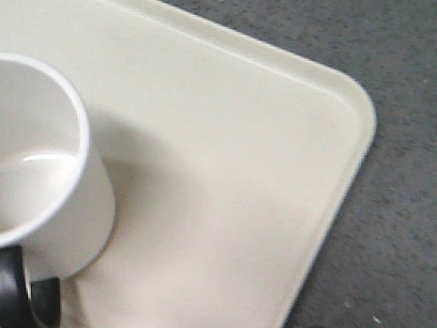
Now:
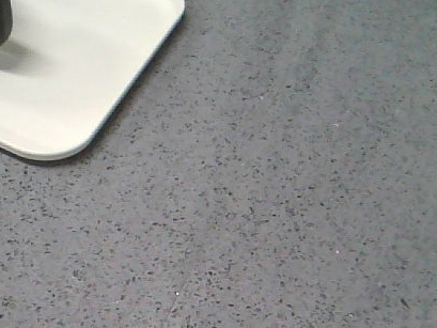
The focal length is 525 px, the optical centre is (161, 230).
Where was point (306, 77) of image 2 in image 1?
out of view
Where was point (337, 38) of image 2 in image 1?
out of view
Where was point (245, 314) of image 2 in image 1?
out of view
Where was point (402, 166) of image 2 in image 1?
out of view
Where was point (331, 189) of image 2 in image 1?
out of view
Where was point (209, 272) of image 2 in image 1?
out of view
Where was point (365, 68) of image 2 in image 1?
out of view
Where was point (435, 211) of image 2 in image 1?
out of view
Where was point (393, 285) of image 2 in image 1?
out of view
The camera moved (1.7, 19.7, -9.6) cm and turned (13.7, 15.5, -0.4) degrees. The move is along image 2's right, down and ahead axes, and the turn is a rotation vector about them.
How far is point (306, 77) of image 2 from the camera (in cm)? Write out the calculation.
In image 1: out of view, so can't triangulate
Depth by eye ≈ 41.7 cm
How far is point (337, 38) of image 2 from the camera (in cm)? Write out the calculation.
In image 1: out of view, so can't triangulate
Depth by eye ≈ 45.3 cm
